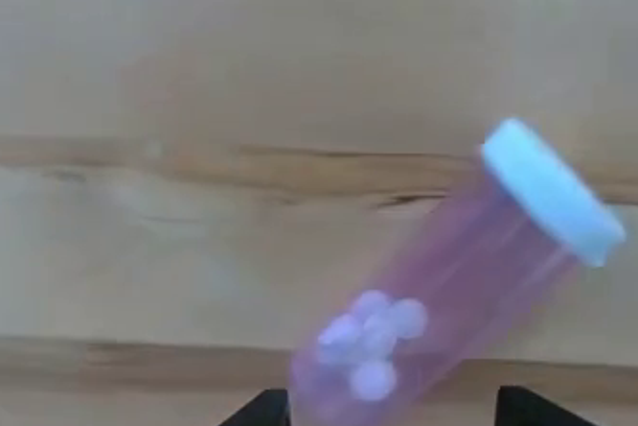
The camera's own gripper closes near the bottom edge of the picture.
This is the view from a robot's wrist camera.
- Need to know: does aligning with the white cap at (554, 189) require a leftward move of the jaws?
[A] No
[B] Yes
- A
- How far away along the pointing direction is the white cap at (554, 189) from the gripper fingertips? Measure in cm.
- 1.3 centimeters
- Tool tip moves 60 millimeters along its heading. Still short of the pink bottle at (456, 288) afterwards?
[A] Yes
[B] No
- B
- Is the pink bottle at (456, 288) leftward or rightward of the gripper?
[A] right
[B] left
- A
